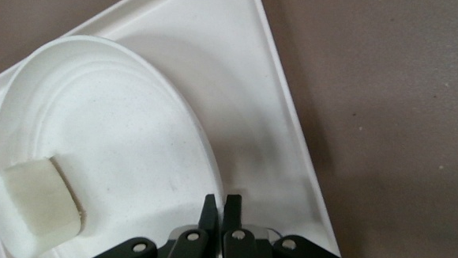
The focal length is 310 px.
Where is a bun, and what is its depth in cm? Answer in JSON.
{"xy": [35, 218], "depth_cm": 18.7}
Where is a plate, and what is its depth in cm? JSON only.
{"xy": [123, 130], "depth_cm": 19.4}
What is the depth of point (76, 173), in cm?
21.1
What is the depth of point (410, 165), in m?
0.139
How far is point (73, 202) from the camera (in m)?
0.209
